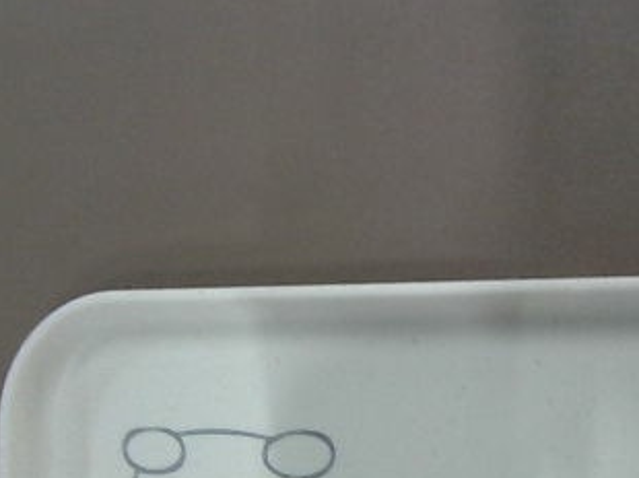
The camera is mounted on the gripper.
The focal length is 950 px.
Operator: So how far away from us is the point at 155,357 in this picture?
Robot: about 24.1 centimetres
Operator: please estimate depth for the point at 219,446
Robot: about 23.3 centimetres
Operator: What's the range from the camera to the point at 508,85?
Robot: about 21.6 centimetres
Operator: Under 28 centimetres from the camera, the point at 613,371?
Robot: yep
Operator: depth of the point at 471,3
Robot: about 22.0 centimetres
